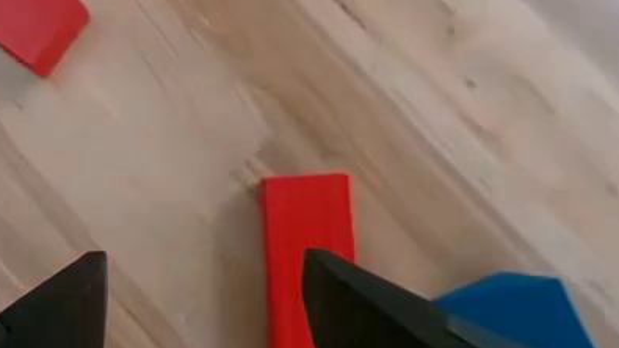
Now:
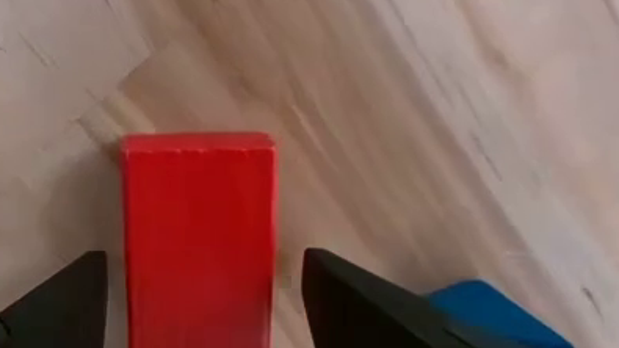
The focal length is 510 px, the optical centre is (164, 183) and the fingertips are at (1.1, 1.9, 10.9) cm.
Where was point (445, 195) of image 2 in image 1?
[465, 213]
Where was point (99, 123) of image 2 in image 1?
[244, 175]
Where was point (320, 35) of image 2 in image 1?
[367, 120]
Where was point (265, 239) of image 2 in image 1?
[349, 243]
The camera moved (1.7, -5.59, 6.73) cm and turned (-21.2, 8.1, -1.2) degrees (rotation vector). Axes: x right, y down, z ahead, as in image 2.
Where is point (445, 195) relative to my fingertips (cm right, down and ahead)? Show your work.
Same point in image 1: (465, 213)
Lens distortion: small
Without the rotation = (465, 213) rotated by (21.2, -8.1, 1.2) degrees = (386, 29)
Parallax in y = 29 − 195 = -166 px
Pixels from centre = 29 − 183 = -154 px
Depth = (focal length × move down − pixels from centre × move ahead) ÷ parallax = (510 × (-5.59) − (-154) × 6.73) ÷ (-166) = (-2850.9 − (-1036.42)) ÷ (-166) = -1814.48 ÷ (-166) = 10.9 cm
Right of the camera = (x − centre x) × depth ÷ focal length = (445 − 164) × 10.9 ÷ 510 = 6.0 cm
Down from the camera = (y − centre y) × depth ÷ focal length = (195 − 183) × 10.9 ÷ 510 = 0.3 cm
Offset = (right, down, depth) − fingertips = (6.0, 0.3, 10.9) − (1.1, 1.9, 10.9) = (4.9, -1.6, 0.0) cm
Between the fingers? maybe
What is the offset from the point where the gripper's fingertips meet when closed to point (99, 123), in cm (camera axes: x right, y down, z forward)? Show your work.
Same point in image 1: (244, 175)
Lens distortion: small
Without the rotation = (244, 175) rotated by (21.2, -8.1, 1.2) degrees = (176, -22)
Parallax in y = -22 − 123 = -145 px
Pixels from centre = -22 − 183 = -205 px
Depth = (focal length × move down − pixels from centre × move ahead) ÷ parallax = (510 × (-5.59) − (-205) × 6.73) ÷ (-145) = (-2850.9 − (-1379.65)) ÷ (-145) = -1471.25 ÷ (-145) = 10.1 cm
Right of the camera = (x − centre x) × depth ÷ focal length = (99 − 164) × 10.1 ÷ 510 = -1.3 cm
Down from the camera = (y − centre y) × depth ÷ focal length = (123 − 183) × 10.1 ÷ 510 = -1.2 cm
Offset = (right, down, depth) − fingertips = (-1.3, -1.2, 10.1) − (1.1, 1.9, 10.9) = (-2.4, -3.1, -0.8) cm
Between the fingers? no
